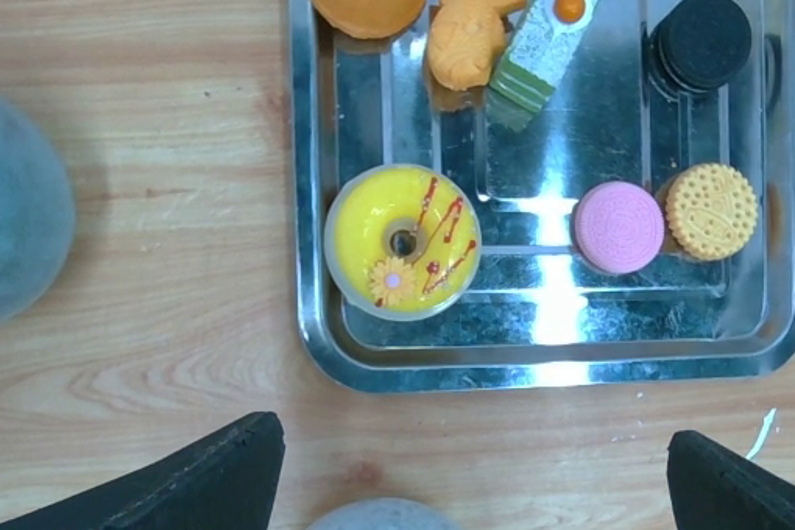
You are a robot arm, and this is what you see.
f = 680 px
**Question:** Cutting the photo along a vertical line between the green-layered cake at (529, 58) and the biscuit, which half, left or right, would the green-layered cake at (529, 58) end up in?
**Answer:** left

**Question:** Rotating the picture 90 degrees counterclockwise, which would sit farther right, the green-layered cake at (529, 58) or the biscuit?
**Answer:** the biscuit

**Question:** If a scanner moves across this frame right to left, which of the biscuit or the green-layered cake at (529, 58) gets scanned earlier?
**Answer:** the biscuit

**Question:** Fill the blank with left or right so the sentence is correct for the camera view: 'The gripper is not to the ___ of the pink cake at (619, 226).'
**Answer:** right

